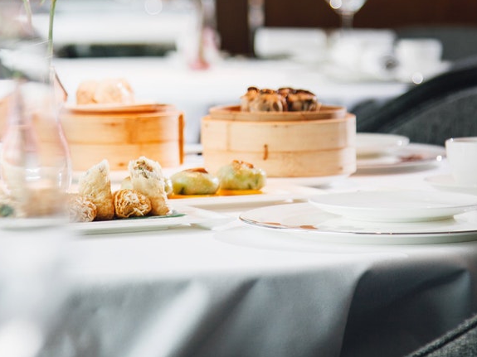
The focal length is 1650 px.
Query: Which is the closer of the two, the bamboo steamer basket located at [280, 142] or the white saucer located at [398, 204]?
A) the bamboo steamer basket
B) the white saucer
Result: B)
Query: how big is the bamboo steamer basket located at [280, 142] lengthwise
A) 0.62 meters
B) 0.34 meters
C) 0.11 meters
D) 0.19 meters
Result: D)
